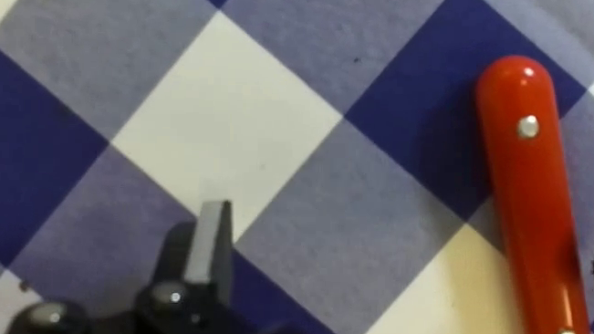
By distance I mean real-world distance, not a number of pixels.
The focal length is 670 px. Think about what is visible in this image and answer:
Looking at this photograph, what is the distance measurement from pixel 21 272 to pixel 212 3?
8.4cm

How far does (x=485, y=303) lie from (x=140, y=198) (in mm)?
90

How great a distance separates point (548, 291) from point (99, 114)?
0.116m

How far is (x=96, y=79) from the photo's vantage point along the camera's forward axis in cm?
16.6

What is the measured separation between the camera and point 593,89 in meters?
0.162

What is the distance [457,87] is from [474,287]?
0.164 feet

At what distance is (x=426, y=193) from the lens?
6.52 inches

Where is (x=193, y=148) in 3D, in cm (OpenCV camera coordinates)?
(-2.6, -0.5, 16.7)

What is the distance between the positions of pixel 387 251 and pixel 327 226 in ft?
0.053

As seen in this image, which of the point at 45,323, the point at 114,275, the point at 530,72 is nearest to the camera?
the point at 45,323

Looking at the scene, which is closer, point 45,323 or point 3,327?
point 45,323

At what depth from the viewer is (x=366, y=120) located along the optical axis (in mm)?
165

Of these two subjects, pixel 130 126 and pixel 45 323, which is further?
pixel 130 126

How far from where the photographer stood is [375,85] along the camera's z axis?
0.537 ft

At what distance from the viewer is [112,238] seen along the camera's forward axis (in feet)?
0.556

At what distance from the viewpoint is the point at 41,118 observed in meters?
0.167

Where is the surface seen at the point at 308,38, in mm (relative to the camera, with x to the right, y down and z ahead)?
(3, -31, 163)

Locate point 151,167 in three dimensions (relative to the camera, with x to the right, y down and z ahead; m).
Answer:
(-0.037, 0.000, 0.168)

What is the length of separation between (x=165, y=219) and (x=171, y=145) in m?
0.019

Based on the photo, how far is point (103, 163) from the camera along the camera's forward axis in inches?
6.61

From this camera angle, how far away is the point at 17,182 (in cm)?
16.9

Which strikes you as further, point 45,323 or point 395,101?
point 395,101

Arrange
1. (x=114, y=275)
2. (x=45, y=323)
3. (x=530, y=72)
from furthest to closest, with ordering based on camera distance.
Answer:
(x=114, y=275)
(x=530, y=72)
(x=45, y=323)
